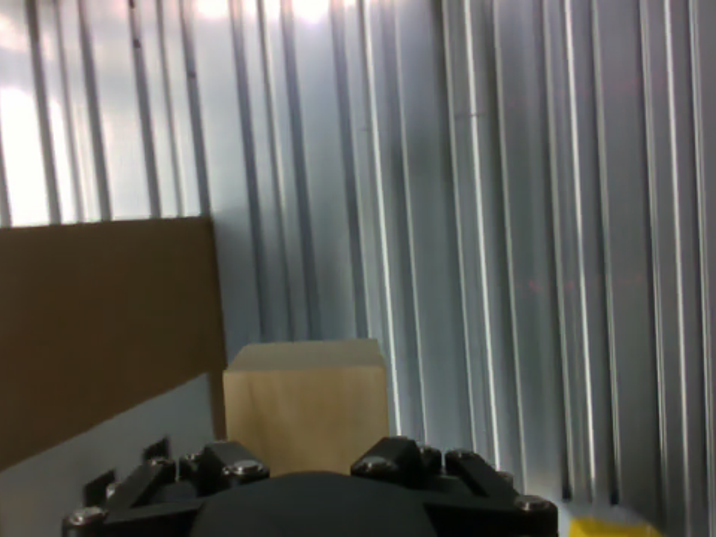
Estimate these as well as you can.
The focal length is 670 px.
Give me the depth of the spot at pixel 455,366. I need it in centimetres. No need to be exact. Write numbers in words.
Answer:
Fifty-seven centimetres
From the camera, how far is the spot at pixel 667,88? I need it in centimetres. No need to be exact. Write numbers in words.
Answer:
Fifty-six centimetres
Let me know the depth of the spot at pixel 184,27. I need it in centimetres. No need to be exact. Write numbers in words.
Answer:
Fifty-three centimetres
